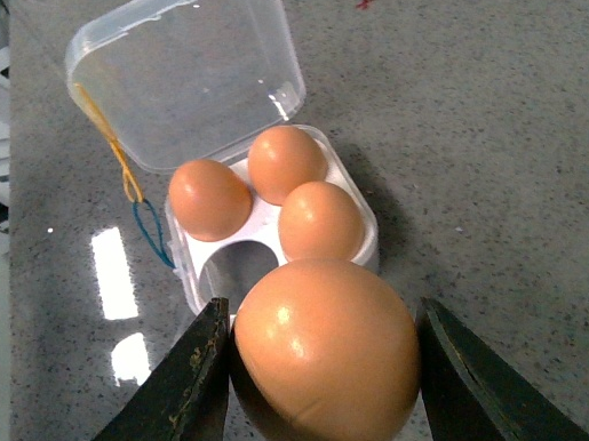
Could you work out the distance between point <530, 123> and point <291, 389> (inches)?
Approximately 9.9in.
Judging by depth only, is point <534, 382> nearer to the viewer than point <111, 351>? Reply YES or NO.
YES.
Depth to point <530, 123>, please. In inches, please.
Approximately 10.7in.
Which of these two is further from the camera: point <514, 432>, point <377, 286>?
Point <377, 286>.
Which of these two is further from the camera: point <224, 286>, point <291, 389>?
Point <224, 286>.
